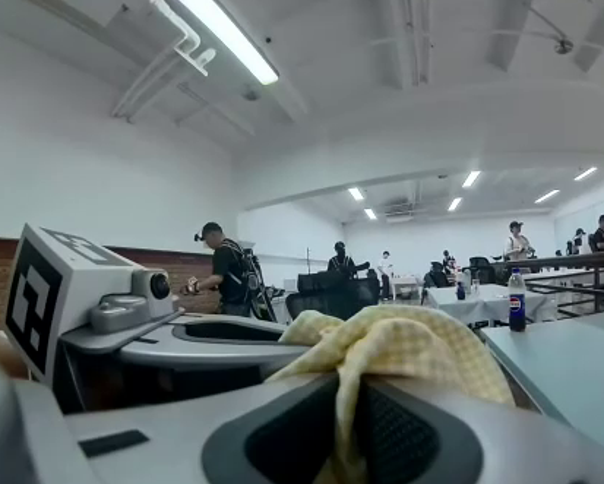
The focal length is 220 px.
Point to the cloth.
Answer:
(391, 341)

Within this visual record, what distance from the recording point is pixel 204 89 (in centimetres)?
230.4

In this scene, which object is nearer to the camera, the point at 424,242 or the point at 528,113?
the point at 528,113

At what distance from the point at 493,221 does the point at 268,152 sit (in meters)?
5.166

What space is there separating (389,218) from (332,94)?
3.108m

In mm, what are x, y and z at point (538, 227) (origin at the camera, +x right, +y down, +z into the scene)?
(5799, -535, 3512)

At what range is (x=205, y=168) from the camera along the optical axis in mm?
3014

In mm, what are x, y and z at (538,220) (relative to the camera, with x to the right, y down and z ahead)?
(5794, -725, 3510)

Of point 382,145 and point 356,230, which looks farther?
point 356,230

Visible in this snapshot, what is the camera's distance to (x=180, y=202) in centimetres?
265.8

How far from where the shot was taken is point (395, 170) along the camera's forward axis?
7.871 feet

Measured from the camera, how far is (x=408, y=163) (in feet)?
7.658

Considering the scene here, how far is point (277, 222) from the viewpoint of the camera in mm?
4409

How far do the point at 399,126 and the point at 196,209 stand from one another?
279.8 centimetres

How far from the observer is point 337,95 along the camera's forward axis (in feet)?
8.911

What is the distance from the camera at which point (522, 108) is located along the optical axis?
1.705 meters

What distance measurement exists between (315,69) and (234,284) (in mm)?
2563

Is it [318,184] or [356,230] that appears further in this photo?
[356,230]
